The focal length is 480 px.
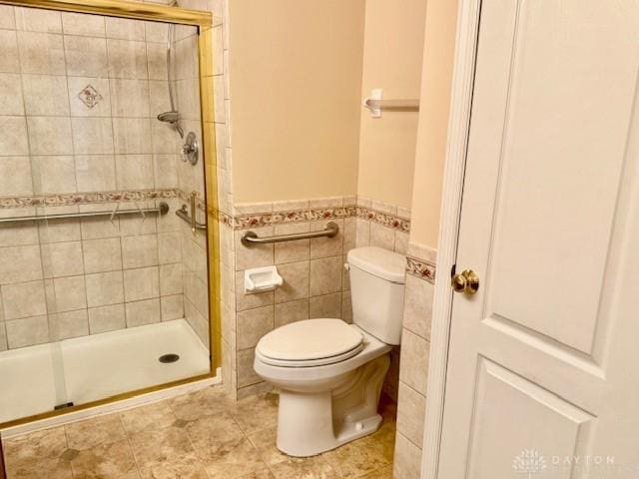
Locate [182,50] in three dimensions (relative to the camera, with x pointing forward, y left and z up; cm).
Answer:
(242, 69, 96)

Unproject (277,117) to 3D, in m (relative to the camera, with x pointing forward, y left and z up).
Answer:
(2.20, 0.19, 0.56)

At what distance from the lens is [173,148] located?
2688mm

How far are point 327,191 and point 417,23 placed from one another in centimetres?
85

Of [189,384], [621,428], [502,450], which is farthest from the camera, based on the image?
[189,384]

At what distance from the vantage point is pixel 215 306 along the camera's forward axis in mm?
2527

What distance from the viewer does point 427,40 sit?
147 centimetres

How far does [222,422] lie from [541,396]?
1485 millimetres

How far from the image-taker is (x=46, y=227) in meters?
2.64

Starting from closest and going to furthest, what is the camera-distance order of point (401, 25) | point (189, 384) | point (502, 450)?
point (502, 450) → point (401, 25) → point (189, 384)

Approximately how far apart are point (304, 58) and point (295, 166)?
0.49 meters

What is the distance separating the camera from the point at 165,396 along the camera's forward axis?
7.84 ft

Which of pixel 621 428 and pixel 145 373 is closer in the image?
pixel 621 428

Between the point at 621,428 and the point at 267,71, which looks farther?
the point at 267,71

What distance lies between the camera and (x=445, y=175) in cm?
141

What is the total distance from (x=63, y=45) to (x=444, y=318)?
229 cm

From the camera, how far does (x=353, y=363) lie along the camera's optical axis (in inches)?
77.2

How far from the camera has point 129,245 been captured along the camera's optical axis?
2838 millimetres

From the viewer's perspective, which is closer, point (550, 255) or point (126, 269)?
point (550, 255)

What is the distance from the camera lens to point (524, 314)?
124 cm

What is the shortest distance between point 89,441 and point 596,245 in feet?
6.79

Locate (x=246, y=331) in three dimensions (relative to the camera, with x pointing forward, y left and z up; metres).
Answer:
(2.34, 0.36, -0.45)

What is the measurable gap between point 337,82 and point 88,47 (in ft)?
4.37
